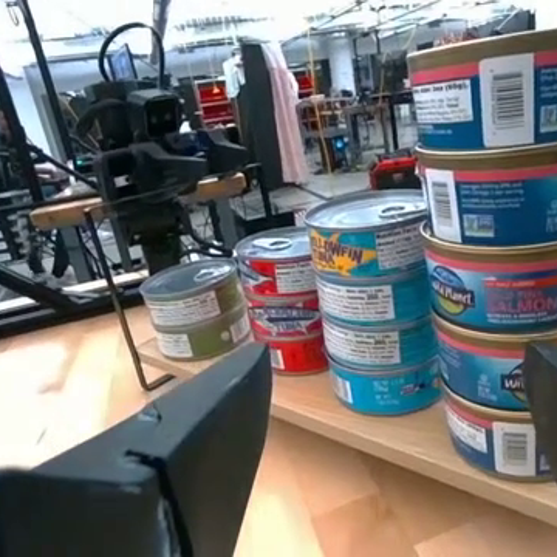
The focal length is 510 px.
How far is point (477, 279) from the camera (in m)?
0.23
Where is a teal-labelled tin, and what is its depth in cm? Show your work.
Location: (359, 300)
Endpoints: (372, 279), (376, 324)
Size in the image = sqrt((376 - 372)^2 + (324 - 279)^2) = 45 px
Real size ≈ 2.7 cm
Depth = focal length * real size / size in the image = 510 * 2.7 / 45 = 30.6 cm
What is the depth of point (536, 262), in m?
0.21
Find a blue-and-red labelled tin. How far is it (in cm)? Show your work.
Location: (508, 90)
Endpoints: (508, 35), (521, 145)
Size in the image = sqrt((521 - 508)^2 + (145 - 35)^2) = 111 px
Real size ≈ 4.1 cm
Depth = focal length * real size / size in the image = 510 * 4.1 / 111 = 18.8 cm
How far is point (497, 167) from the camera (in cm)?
20.6
